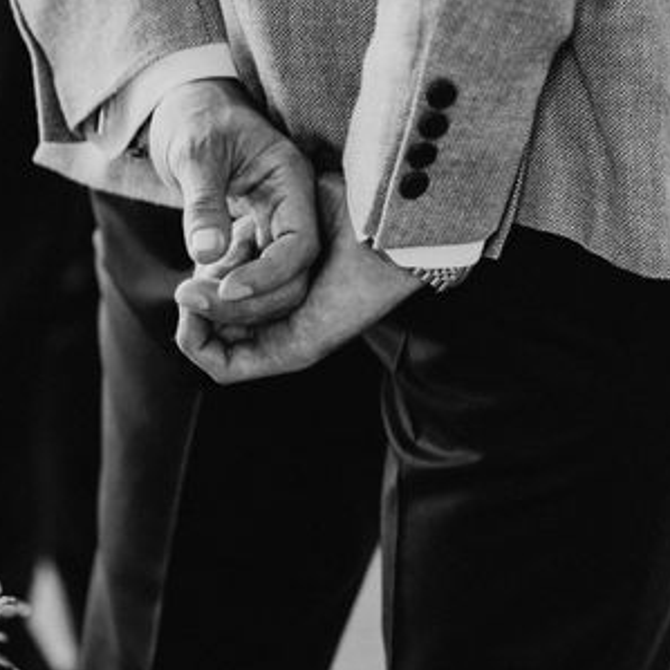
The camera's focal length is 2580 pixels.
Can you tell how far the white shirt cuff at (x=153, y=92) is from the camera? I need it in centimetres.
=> About 141.3 centimetres
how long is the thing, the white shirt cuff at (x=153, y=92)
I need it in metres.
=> About 0.092 metres
